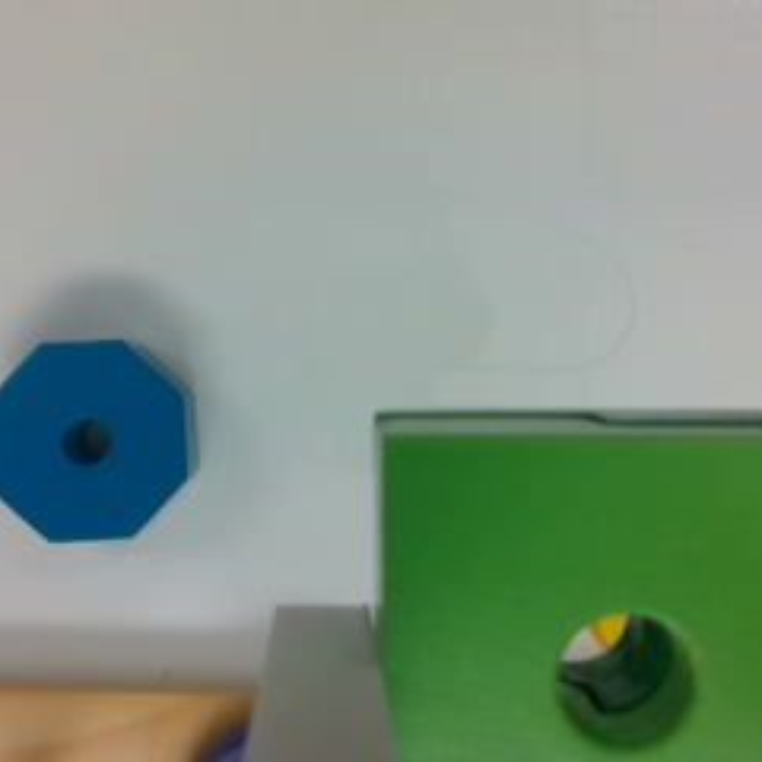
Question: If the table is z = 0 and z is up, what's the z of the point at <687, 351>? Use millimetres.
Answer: roughly 0 mm

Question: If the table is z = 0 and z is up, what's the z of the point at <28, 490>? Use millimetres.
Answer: roughly 27 mm

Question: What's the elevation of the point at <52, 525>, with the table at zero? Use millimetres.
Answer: roughly 26 mm

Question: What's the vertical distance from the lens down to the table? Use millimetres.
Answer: roughly 369 mm

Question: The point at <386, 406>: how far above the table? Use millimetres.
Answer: roughly 0 mm

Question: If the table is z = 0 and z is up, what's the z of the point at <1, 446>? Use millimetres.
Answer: roughly 27 mm

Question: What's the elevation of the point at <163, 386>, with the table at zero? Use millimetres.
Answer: roughly 25 mm

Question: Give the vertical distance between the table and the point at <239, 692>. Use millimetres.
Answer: roughly 19 mm

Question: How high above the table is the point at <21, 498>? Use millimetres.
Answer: roughly 27 mm

